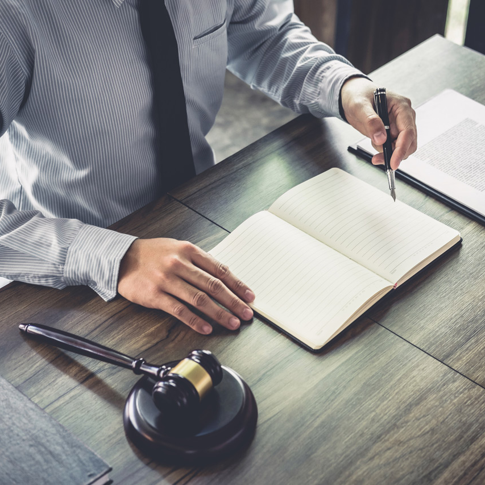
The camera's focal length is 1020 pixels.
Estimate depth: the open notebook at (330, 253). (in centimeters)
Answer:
114.8 cm
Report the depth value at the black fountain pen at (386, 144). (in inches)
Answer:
48.7 in
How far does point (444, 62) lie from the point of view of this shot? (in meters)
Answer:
1.469 m
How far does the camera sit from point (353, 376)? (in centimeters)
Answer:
103.7 cm
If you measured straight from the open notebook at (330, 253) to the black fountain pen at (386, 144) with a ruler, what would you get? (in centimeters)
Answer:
17.4 cm
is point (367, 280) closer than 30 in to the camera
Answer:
nope
